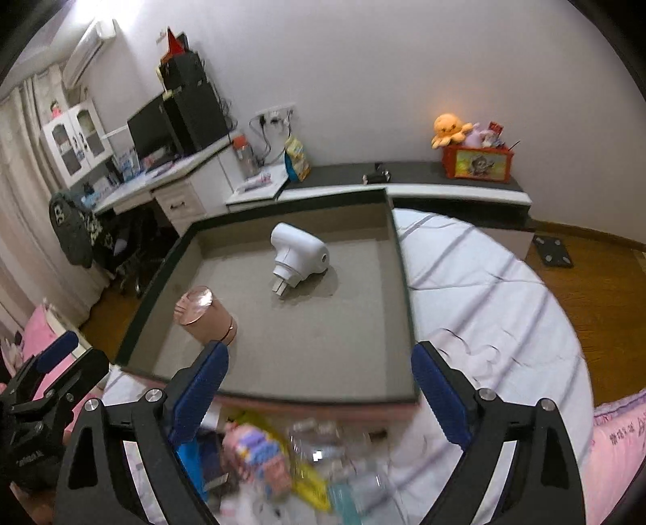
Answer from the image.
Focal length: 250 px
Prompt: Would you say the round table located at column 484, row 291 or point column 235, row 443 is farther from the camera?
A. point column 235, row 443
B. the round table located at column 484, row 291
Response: B. the round table located at column 484, row 291

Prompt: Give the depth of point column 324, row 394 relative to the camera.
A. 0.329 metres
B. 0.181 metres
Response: B. 0.181 metres

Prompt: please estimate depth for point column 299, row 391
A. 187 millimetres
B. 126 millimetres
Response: A. 187 millimetres

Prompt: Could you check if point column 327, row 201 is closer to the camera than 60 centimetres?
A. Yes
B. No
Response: A. Yes

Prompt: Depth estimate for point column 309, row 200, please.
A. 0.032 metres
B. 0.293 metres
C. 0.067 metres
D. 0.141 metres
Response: B. 0.293 metres

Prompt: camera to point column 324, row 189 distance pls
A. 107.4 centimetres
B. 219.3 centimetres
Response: A. 107.4 centimetres

